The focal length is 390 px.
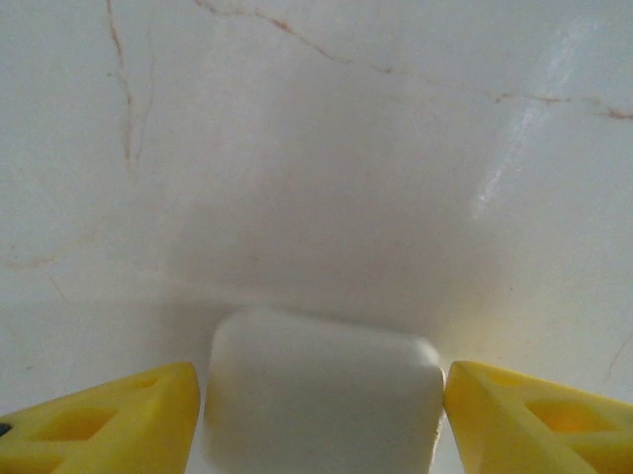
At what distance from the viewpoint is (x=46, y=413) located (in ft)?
0.221

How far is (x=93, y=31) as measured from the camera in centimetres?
7.9

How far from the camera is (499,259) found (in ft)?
0.304

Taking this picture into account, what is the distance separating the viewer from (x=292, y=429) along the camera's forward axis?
90 mm

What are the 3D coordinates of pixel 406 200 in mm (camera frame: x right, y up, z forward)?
(20, 8, 88)

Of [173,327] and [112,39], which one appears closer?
[112,39]

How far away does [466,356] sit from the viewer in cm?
10.2

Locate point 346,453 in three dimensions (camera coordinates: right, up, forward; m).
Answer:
(0.007, -0.052, 0.092)

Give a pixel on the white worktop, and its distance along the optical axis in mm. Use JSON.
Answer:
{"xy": [325, 149], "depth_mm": 85}

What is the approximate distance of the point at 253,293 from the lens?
0.319 feet

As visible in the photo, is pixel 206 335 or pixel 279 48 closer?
pixel 279 48

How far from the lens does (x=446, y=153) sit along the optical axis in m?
0.085

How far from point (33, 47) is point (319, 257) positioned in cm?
7.6

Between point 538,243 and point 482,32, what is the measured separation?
4.9cm

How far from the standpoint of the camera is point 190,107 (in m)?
0.083

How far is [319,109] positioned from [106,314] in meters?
0.075

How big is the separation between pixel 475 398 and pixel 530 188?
47 mm
